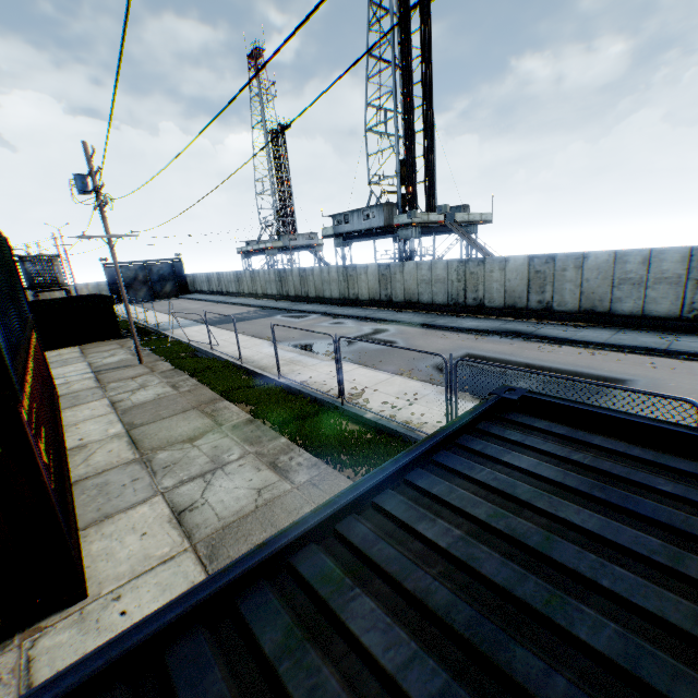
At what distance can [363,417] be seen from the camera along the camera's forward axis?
9.64 m

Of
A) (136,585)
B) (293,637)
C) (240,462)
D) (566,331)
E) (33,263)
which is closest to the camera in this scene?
(293,637)

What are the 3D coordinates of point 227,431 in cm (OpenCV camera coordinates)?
(-331, 224, 951)

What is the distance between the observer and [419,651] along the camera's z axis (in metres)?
1.32

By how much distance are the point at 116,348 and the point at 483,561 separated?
981 inches

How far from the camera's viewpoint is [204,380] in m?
13.9

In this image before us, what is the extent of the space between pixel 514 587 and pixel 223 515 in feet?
19.7

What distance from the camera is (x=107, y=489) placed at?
7438 millimetres

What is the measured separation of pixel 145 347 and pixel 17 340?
16.3m

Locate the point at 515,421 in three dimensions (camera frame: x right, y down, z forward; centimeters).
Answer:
(139, 60, 291)

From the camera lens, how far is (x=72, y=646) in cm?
432

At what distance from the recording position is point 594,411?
2721 millimetres

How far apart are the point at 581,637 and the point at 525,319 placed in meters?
19.8

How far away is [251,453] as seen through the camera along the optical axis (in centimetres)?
831

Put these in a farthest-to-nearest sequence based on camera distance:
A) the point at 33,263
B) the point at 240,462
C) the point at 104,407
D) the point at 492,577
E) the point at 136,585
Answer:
1. the point at 33,263
2. the point at 104,407
3. the point at 240,462
4. the point at 136,585
5. the point at 492,577

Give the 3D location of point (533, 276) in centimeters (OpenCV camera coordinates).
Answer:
(964, -378, 1820)

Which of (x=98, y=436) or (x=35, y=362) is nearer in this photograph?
(x=35, y=362)

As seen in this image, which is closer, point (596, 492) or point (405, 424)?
point (596, 492)

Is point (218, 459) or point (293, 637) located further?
point (218, 459)

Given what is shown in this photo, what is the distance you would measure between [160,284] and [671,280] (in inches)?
2402

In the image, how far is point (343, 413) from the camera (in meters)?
9.99

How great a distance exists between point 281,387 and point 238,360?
476 cm

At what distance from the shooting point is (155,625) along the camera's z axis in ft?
4.57
